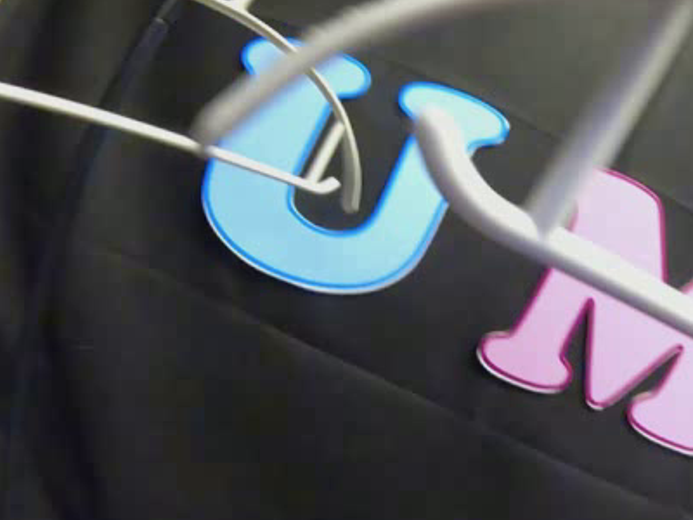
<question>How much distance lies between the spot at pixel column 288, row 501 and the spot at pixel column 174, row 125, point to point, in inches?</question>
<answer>Approximately 21.3 inches</answer>
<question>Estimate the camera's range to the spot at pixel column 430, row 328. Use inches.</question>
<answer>Approximately 23.1 inches</answer>
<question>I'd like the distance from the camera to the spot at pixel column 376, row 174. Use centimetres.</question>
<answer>Approximately 60.2 centimetres</answer>
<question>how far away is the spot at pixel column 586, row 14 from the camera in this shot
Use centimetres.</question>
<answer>Approximately 59.0 centimetres</answer>
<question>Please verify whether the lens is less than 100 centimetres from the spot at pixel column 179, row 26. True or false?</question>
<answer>True</answer>
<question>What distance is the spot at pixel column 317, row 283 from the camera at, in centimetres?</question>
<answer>Approximately 60.1 centimetres</answer>
